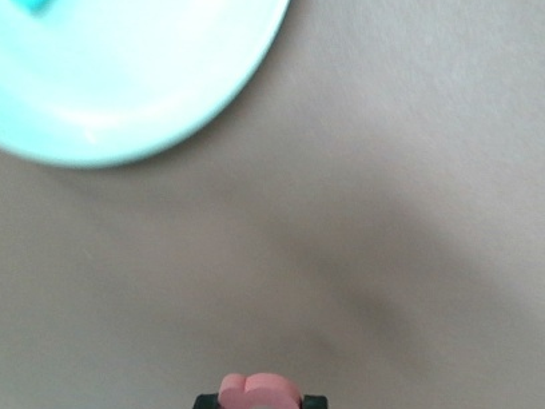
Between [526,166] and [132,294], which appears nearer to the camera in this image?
[526,166]

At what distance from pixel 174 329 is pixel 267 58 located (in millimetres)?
140

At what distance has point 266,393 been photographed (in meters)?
0.150

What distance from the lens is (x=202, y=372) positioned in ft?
0.863

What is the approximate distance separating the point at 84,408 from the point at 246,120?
18.1 cm

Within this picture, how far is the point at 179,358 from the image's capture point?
26.4cm

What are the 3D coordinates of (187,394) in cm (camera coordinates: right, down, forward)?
(-4.4, 9.9, 26.7)

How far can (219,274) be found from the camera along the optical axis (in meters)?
0.251

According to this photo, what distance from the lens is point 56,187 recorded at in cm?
26.0

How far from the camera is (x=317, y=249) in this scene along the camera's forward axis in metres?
0.240

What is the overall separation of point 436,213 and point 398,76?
0.200 ft

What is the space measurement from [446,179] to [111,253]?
0.164 metres

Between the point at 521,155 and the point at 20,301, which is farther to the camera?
the point at 20,301

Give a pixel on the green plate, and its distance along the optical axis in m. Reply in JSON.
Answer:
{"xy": [182, 78], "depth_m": 0.226}

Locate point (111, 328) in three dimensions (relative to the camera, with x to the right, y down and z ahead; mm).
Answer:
(-83, 64, 268)

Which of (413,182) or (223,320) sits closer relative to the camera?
(413,182)

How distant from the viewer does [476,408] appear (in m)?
0.239

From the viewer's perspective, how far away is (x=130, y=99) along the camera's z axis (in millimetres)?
234
